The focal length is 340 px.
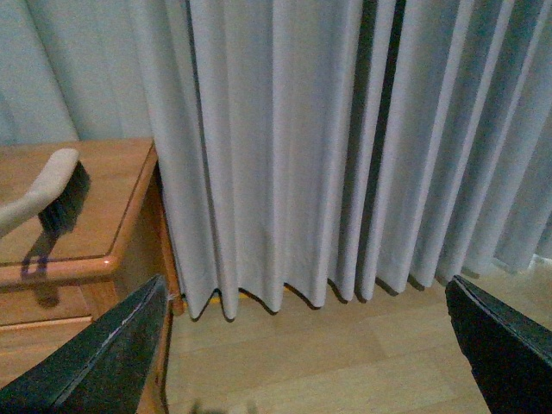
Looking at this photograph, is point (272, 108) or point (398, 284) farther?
point (398, 284)

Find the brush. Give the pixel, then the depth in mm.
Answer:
[52, 194], 403 mm

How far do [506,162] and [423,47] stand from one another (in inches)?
15.38

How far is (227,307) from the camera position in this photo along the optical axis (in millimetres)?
915

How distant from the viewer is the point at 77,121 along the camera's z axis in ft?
2.275

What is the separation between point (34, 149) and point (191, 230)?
0.345 metres

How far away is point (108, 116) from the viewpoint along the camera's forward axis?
2.289 feet

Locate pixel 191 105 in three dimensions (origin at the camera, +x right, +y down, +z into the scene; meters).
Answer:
(-0.173, -0.214, 0.695)

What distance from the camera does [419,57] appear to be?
0.686 metres

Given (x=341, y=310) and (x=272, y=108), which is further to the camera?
(x=341, y=310)

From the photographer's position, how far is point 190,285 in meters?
0.865

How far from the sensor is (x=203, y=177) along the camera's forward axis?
0.786 meters

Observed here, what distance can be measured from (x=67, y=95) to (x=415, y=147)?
0.746 m

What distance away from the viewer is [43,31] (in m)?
0.603

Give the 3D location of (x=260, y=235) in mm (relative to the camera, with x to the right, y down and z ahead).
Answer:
(-39, 61, 874)

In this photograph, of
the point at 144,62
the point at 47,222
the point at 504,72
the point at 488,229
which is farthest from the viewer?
the point at 488,229

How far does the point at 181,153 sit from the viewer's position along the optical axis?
712mm

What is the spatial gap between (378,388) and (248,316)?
37.8cm
